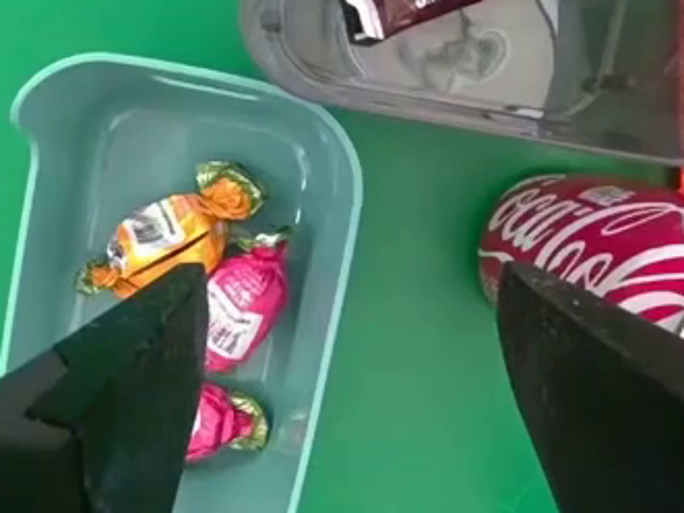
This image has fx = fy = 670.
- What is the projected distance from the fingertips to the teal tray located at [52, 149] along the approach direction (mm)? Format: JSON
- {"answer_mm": 112}
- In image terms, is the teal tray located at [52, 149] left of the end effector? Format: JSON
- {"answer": true}
